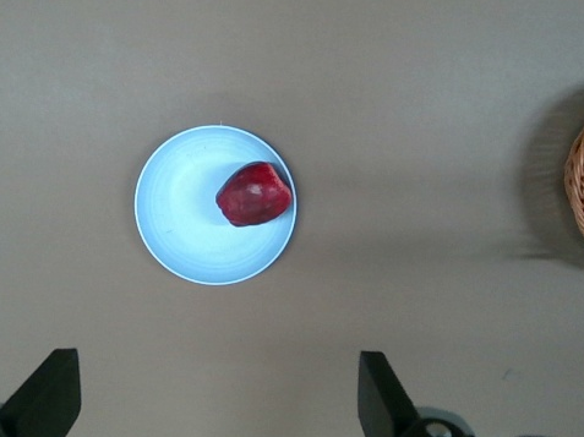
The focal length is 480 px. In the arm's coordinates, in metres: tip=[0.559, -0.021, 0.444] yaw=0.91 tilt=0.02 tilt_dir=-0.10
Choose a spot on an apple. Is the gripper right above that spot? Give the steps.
Apple: pixel (254, 197)
Going straight down, the gripper lands at: (236, 218)
Gap right in the image: about 0.020 m
Gap up in the image: about 0.025 m
Image right, in the arm's axes = (cos(yaw), sin(yaw)) = (cos(0.91), sin(0.91)) = (0.614, 0.790)
Image up, in the arm's axes = (-sin(yaw), cos(yaw)) = (-0.790, 0.614)
Move = gap right * image right + gap up * image up = 0.020 * (0.614, 0.790) + 0.025 * (-0.790, 0.614) = (-0.007, 0.031) m
Goal = tip + move = (0.559, -0.021) + (-0.007, 0.031) = (0.552, 0.010) m
Length of the move = sqrt((-0.007)^2 + 0.031^2) = 0.032 m
Lined up (within 0.02 m)? 0.032 >= 0.02, so no
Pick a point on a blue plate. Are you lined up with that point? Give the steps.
Blue plate: pixel (186, 231)
Going straight down, the gripper lands at: (236, 218)
Gap right in the image: about -0.065 m
Gap up in the image: about -0.024 m
Image right, in the arm's axes = (cos(yaw), sin(yaw)) = (cos(0.91), sin(0.91)) = (0.614, 0.790)
Image up, in the arm's axes = (-sin(yaw), cos(yaw)) = (-0.790, 0.614)
Move = gap right * image right + gap up * image up = -0.065 * (0.614, 0.790) + (-0.024) * (-0.790, 0.614) = (-0.021, -0.066) m
Goal = tip + move = (0.559, -0.021) + (-0.021, -0.066) = (0.538, -0.087) m
Length of the move = sqrt((-0.021)^2 + (-0.066)^2) = 0.069 m
Lined up (within 0.02 m)? 0.069 >= 0.02, so no
